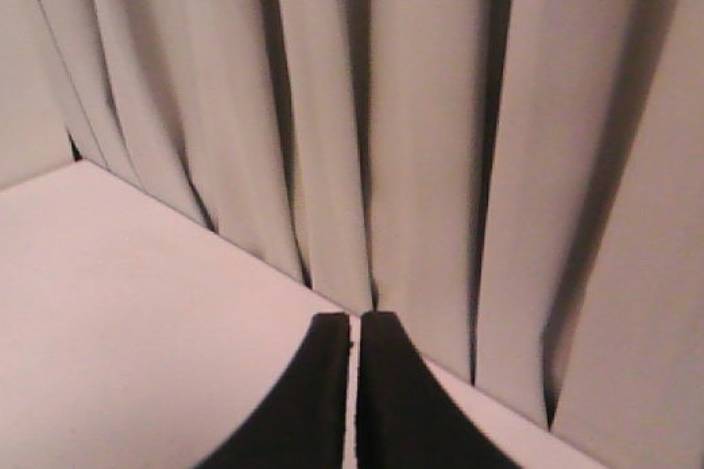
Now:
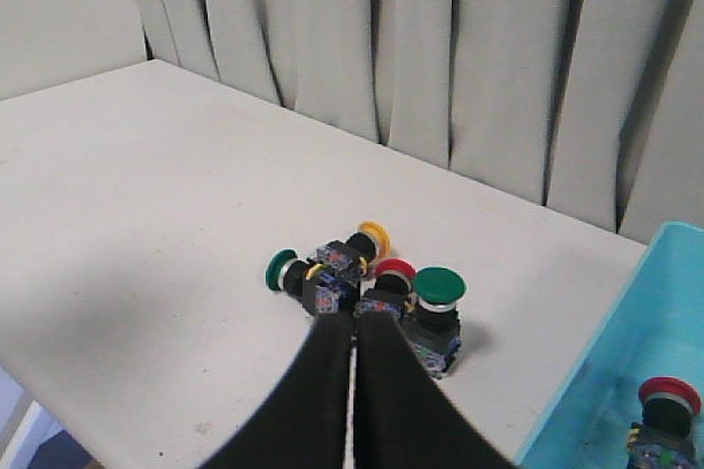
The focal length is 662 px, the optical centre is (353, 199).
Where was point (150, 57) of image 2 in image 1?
[77, 157]
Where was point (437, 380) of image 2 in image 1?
out of view
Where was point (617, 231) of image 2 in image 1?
[550, 426]
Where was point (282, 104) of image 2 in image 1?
[208, 225]
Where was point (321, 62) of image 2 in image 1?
[238, 194]
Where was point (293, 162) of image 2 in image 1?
[199, 314]
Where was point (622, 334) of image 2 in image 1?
out of view
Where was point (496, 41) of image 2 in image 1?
[407, 212]
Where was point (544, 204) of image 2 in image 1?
[472, 383]
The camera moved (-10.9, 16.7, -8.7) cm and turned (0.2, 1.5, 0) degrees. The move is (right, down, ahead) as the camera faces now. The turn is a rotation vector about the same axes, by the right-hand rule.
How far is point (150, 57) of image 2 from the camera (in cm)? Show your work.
Same point in image 1: (77, 157)
Lens distortion: small
With the camera's turn undone = (77, 157) rotated by (-0.2, -1.5, 0) degrees = (56, 159)
Disparity in y = 159 - 57 = 102 px
Pixels from centre = 159 - 199 = -40 px
Depth = (focal length * move down - pixels from centre * move ahead) / disparity = (662 * 16.7 - (-40) * (-8.7)) / 102 = (11055.4 - 348) / 102 = 10707.4 / 102 = 105.0 cm
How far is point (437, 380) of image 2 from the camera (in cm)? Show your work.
Same point in image 1: out of view, so can't triangulate
Depth ~ 49.3 cm
